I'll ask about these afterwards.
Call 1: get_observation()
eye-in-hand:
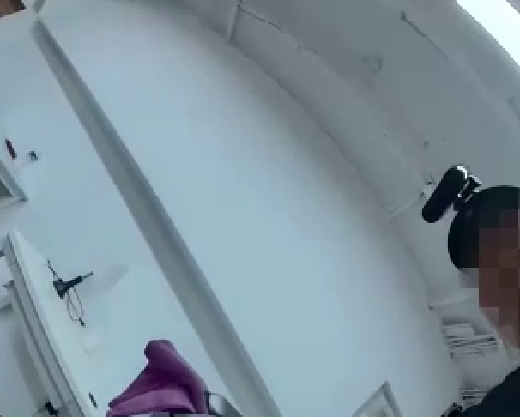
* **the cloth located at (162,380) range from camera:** 0.18m
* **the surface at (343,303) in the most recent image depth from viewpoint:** 1.71m
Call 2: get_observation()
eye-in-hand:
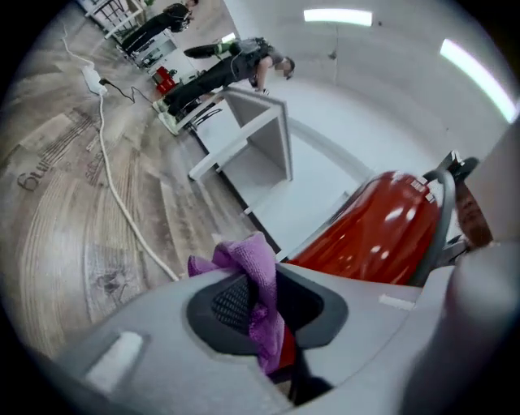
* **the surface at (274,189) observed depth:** 1.55m
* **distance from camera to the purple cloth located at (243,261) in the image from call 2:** 0.09m
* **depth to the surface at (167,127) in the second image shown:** 0.76m
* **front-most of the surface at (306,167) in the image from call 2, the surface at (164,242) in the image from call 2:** the surface at (164,242) in the image from call 2
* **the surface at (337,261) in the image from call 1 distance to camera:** 1.84m
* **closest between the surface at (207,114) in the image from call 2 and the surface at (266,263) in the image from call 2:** the surface at (266,263) in the image from call 2
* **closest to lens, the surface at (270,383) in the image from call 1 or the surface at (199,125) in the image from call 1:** the surface at (270,383) in the image from call 1
